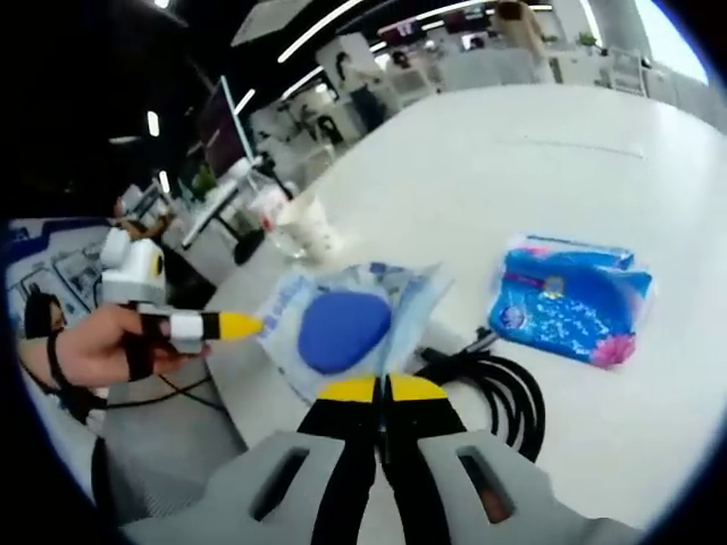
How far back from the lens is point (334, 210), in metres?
0.433

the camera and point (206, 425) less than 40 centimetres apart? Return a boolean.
True

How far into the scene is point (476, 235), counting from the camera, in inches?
9.4

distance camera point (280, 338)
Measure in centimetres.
22.5

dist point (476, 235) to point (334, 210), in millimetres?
275

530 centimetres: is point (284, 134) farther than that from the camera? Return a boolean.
False

